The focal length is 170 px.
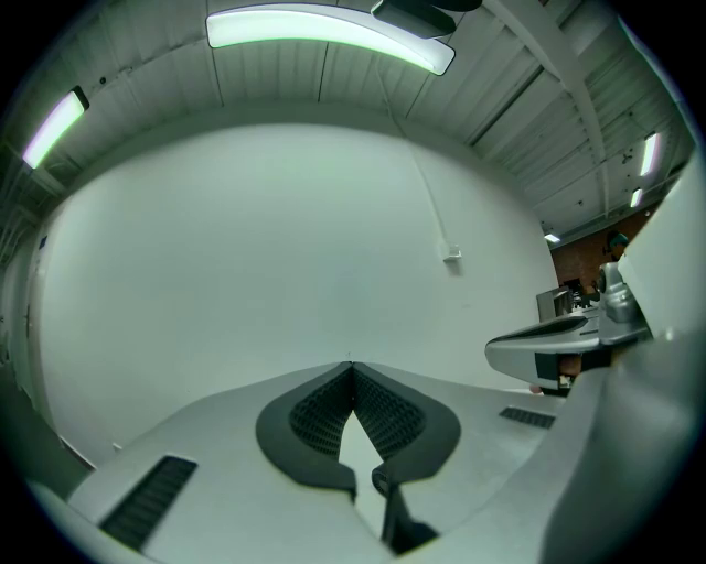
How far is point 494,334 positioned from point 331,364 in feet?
2.610

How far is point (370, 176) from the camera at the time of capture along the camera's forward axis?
2.133ft

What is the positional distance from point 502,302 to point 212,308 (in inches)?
50.15

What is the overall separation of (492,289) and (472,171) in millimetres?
888

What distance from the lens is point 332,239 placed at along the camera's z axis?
551 mm

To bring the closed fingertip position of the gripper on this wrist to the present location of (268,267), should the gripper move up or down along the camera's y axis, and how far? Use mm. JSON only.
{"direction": "up", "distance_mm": 99}

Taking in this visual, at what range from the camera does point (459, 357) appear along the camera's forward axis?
58.3cm

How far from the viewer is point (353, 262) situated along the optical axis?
553 millimetres

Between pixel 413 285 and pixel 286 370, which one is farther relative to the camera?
pixel 413 285

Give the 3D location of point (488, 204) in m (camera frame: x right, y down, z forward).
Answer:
(0.908, -0.520, 0.871)

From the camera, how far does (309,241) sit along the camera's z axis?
1.740ft

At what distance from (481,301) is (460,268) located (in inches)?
7.81

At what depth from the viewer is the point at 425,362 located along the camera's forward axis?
544 mm

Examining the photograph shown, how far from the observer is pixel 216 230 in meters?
0.460

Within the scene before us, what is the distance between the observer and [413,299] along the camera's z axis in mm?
581

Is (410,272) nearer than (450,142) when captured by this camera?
Yes

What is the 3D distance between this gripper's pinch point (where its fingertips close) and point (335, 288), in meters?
0.418

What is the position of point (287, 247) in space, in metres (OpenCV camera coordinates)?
(-0.209, -0.112, 0.510)

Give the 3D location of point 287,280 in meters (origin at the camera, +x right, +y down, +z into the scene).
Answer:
(-0.199, -0.005, 0.491)

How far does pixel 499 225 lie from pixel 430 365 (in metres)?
1.011

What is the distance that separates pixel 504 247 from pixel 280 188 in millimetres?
1264

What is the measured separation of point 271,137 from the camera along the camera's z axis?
582 mm

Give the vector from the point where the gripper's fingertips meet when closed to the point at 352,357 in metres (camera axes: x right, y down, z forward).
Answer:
(-0.008, 0.183, 0.382)

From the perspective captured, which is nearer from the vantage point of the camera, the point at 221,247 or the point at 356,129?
the point at 221,247

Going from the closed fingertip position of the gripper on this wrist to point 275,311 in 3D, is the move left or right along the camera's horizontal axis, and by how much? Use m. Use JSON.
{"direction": "left", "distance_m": 0.237}

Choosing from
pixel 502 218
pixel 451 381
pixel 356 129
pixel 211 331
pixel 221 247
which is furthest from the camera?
pixel 502 218

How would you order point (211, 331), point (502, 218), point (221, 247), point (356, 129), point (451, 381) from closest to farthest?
point (211, 331)
point (221, 247)
point (451, 381)
point (356, 129)
point (502, 218)
